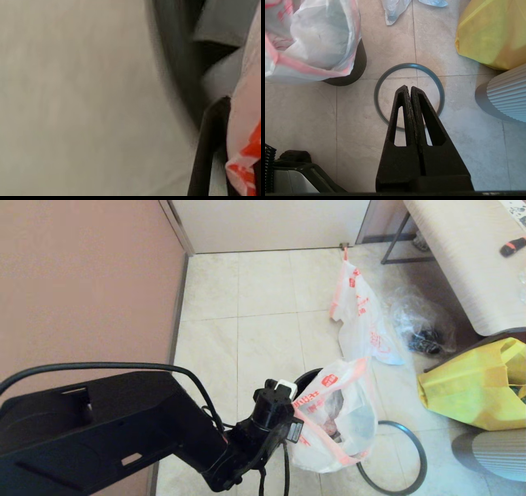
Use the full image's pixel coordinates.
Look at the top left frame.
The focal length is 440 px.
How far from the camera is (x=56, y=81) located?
1.389 feet

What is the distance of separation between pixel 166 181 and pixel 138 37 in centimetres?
13.9

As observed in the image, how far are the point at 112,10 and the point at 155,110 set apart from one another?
0.10 meters

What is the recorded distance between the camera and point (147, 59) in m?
0.42

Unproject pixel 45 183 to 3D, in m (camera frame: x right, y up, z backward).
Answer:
(-0.078, -0.081, -0.430)

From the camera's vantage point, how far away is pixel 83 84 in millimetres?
423

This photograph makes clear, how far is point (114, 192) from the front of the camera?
1.406 ft

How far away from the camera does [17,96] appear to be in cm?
42.5

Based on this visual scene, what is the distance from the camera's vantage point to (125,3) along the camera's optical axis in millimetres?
417

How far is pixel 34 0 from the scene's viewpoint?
41.6 centimetres

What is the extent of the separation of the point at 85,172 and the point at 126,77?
0.10 meters

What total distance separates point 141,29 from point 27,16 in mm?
100

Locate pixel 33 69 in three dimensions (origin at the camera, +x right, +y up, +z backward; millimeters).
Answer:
(-85, 25, -422)

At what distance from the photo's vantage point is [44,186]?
1.410 feet

